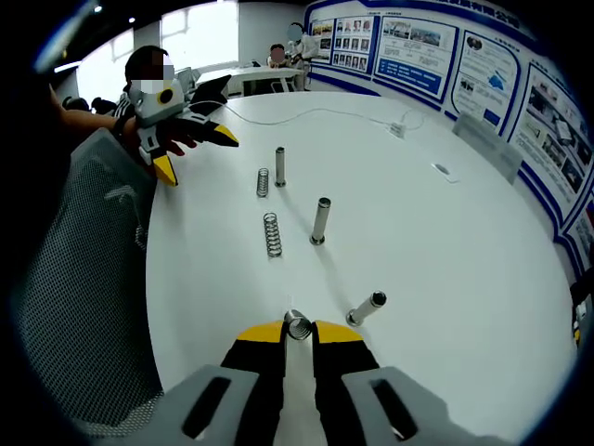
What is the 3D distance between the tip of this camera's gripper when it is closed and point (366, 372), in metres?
0.077

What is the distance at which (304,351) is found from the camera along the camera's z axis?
0.146m

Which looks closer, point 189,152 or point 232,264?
point 232,264

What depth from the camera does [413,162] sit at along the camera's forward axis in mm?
370

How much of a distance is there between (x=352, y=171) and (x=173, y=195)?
0.297 metres

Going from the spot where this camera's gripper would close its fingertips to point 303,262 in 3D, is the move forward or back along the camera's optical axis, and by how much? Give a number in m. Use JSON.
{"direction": "forward", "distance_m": 0.077}

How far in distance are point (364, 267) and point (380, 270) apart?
20mm

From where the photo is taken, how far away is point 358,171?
1.042 ft

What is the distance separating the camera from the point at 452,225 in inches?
10.00

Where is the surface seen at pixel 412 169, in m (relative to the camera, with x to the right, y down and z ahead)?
(0.232, -0.125, 0.347)

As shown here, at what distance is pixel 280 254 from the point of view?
206 mm

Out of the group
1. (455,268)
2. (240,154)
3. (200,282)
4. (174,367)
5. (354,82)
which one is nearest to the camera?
(174,367)

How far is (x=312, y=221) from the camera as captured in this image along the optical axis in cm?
23.8

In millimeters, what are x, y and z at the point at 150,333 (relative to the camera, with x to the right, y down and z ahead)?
(-153, 105, 134)

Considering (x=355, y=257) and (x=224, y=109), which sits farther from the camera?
(x=224, y=109)

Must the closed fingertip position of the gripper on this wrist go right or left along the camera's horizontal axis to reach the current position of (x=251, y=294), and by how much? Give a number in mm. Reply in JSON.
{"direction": "left", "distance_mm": 51}

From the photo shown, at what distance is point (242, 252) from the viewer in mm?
205

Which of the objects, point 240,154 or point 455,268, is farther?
point 240,154

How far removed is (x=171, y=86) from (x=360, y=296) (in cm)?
37.0

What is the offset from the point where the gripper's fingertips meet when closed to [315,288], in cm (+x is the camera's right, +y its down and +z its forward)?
(1.0, -0.4, 5.9)

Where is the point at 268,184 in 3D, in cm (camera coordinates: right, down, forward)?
(-4.7, -6.6, 28.0)

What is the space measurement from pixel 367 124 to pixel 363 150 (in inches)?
7.25

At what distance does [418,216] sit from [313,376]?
255 mm

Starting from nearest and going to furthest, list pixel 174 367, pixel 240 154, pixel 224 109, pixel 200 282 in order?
pixel 174 367
pixel 200 282
pixel 240 154
pixel 224 109

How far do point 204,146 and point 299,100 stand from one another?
43.3 cm

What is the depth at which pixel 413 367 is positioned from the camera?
131 millimetres

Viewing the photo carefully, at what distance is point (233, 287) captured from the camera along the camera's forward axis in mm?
179
